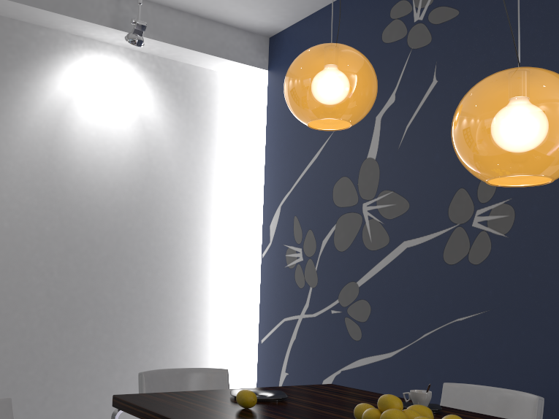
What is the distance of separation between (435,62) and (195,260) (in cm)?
256

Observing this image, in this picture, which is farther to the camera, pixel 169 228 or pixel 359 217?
pixel 169 228

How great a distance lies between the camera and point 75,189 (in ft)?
16.3

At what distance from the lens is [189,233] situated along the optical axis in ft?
18.1

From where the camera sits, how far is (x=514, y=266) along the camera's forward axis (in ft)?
11.5

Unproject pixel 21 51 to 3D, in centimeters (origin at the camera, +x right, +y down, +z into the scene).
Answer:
(-193, -118, 485)

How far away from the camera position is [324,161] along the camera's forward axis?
16.3 feet

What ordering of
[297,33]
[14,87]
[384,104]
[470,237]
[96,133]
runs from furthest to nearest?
[297,33] → [96,133] → [14,87] → [384,104] → [470,237]

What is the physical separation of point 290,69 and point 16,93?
3.09 meters

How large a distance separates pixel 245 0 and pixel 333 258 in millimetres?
2127

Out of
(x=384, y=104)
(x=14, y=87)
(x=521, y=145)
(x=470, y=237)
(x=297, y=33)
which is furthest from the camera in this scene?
(x=297, y=33)

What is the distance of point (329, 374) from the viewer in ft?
15.2

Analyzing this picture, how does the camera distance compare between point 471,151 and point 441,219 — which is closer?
point 471,151

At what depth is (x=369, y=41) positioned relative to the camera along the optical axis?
470 centimetres

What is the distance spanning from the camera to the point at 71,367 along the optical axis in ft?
15.8

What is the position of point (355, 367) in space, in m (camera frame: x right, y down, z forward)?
(0.52, 1.09, 4.44)

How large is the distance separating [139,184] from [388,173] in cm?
208

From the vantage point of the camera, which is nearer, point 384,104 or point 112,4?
point 384,104

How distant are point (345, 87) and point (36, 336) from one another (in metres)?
3.39

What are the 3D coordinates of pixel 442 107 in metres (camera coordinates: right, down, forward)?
(1.01, -0.63, 4.07)

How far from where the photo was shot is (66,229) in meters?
4.90

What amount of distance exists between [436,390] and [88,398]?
263 cm

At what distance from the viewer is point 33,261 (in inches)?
187
